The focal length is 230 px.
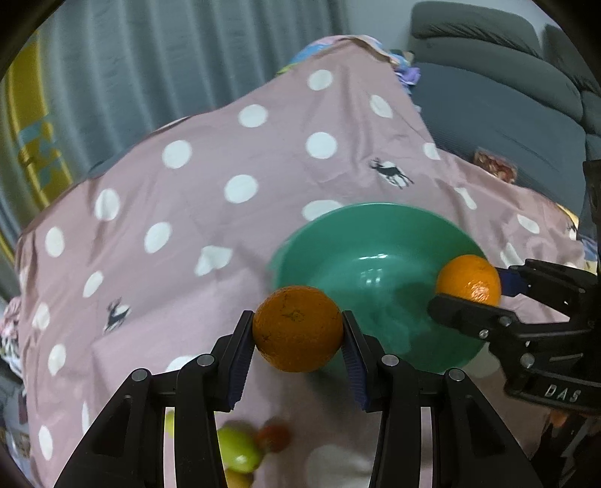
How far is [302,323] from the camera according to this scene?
9.3cm

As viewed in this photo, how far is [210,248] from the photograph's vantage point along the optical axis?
0.346m

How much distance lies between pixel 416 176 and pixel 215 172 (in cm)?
44.0

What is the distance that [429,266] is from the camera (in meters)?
0.251

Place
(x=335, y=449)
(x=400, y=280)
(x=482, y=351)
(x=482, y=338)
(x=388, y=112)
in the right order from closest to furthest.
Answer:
(x=482, y=338) < (x=335, y=449) < (x=482, y=351) < (x=400, y=280) < (x=388, y=112)

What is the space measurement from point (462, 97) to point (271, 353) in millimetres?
772

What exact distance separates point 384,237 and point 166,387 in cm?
26.7

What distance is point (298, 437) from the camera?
0.501 ft

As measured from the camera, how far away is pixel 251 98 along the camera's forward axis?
1.538ft

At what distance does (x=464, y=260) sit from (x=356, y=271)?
16.7cm

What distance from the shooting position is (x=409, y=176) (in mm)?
442

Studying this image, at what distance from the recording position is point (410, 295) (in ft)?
0.810

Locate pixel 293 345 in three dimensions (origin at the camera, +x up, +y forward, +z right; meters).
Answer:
(-0.036, 0.090, -0.002)

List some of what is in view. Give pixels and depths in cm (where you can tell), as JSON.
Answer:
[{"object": "small red tomato", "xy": [276, 436], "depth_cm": 14.7}, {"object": "grey sofa", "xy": [506, 101]}, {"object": "pink polka-dot cloth", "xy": [210, 158], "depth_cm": 45.2}, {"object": "green bowl", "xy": [376, 229], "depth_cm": 26.7}]

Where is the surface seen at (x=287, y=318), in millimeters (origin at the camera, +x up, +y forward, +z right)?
(-26, 94, -5)

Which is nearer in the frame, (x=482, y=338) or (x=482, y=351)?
(x=482, y=338)

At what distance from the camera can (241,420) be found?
176 millimetres

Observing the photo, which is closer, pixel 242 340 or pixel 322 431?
pixel 242 340
